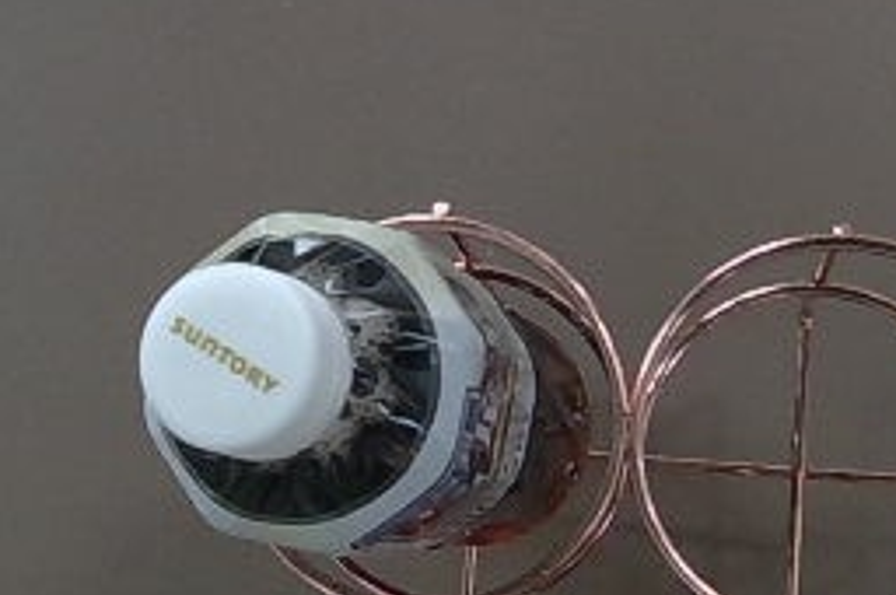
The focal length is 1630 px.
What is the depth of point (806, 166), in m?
0.507
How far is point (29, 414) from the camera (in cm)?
50.5
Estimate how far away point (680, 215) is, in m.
0.506
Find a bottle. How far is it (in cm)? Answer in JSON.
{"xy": [348, 400], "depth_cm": 28.5}
